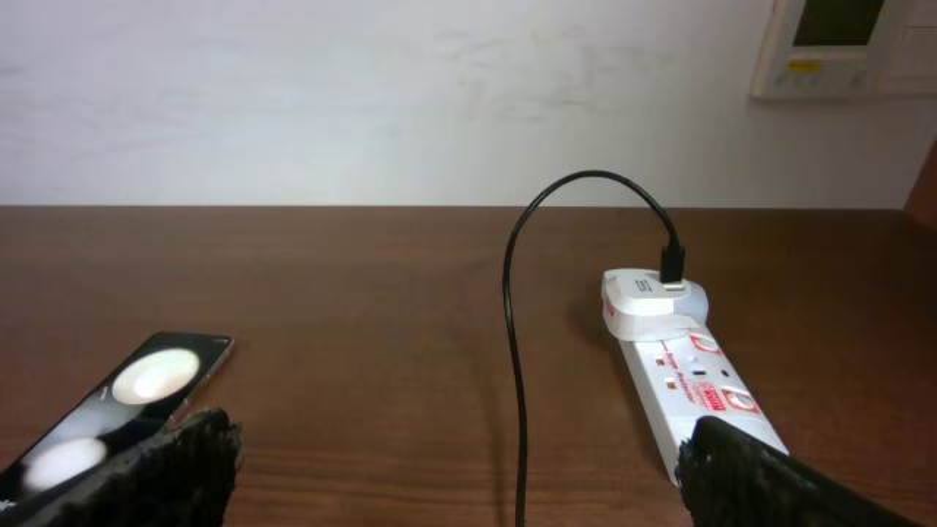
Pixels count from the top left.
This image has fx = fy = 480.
[request] please estimate depth for the phone
Answer in centimeters.
[reply] 32.1 cm
[request] Can you confirm the phone lies to the right of the end effector? (Y/N)
[reply] N
